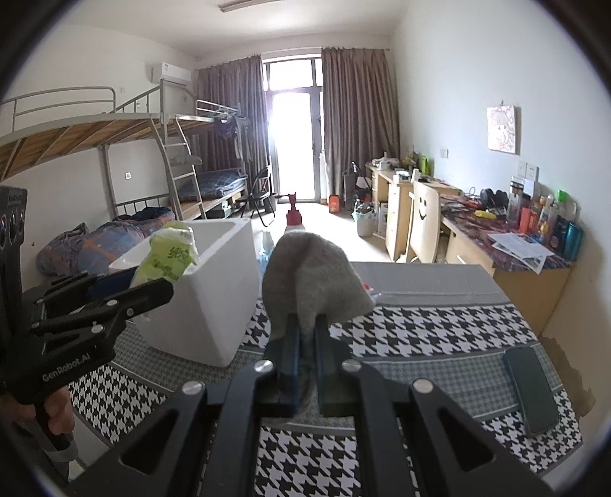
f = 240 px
Question: quick check: the grey sock at x=313, y=283 or the spot at x=202, y=357 closer to cam?
Answer: grey sock at x=313, y=283

Question: From the camera, how far is the spot at x=272, y=366 in centimetres? Just the number.
Answer: 7.7

Question: From where this photo was taken, how far away is the spot at x=299, y=59 in centimetres? Just the number.
Answer: 282.8

Question: For this image, is the camera closer to the spot at x=435, y=107 or not, when compared with the spot at x=153, y=354? True or false?
Answer: False.

